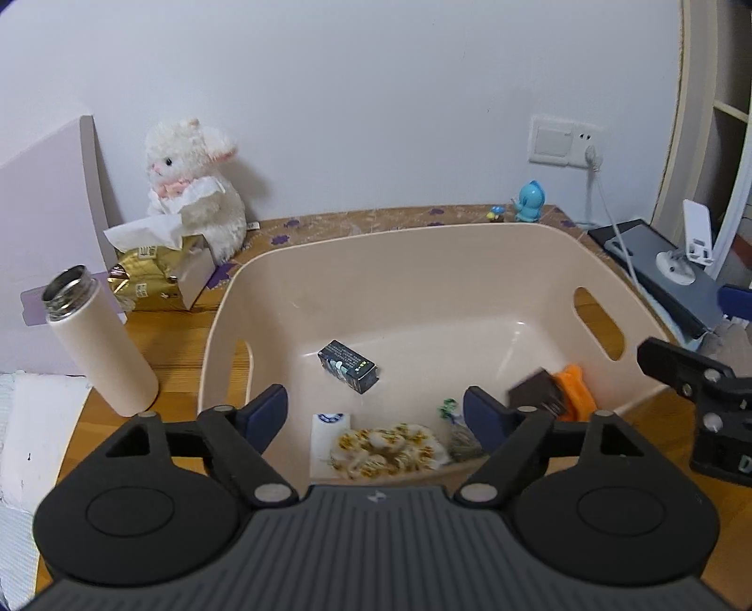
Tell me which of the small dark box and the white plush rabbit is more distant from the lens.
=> The white plush rabbit, it's more distant.
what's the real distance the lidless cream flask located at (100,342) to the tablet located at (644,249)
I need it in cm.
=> Best guess: 85.4 centimetres.
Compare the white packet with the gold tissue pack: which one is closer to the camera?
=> I'd say the white packet.
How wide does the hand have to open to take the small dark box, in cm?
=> The small dark box: about 3.0 centimetres.
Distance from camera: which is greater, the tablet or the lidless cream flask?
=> The tablet is deeper.
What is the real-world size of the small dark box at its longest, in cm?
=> I make the small dark box about 5.8 centimetres.
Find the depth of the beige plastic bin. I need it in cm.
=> About 30.7 centimetres from the camera.
